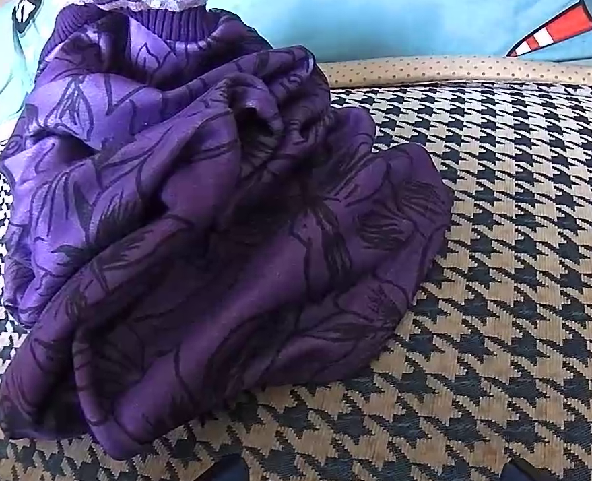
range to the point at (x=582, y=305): 22.2 centimetres
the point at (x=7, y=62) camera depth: 57.5 centimetres
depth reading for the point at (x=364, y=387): 22.1 centimetres
